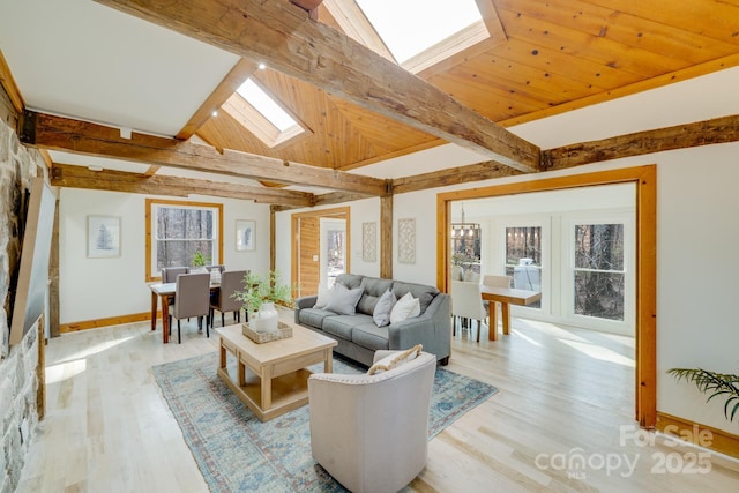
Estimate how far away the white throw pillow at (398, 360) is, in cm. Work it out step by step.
Endpoints: (369, 367), (422, 351)
Physical size ≈ 33.3 cm
Size in pixels = √((422 - 369)² + (367 - 351)²) = 55 px
Focal length ≈ 310 px
Distance from the camera = focal length · physical size / size in pixels = 310 · 33.3 / 55 = 187.7 cm
